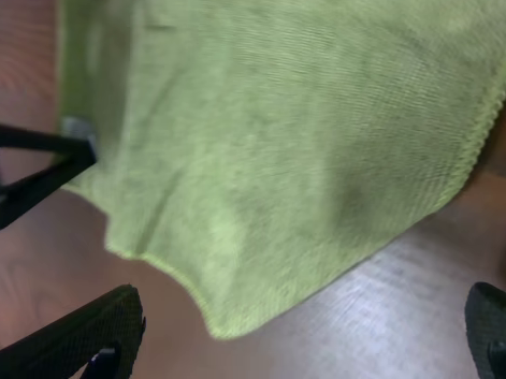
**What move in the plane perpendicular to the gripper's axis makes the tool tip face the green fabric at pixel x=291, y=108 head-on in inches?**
left by 0.1, up by 1.5

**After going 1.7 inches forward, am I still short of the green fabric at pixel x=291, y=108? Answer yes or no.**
yes

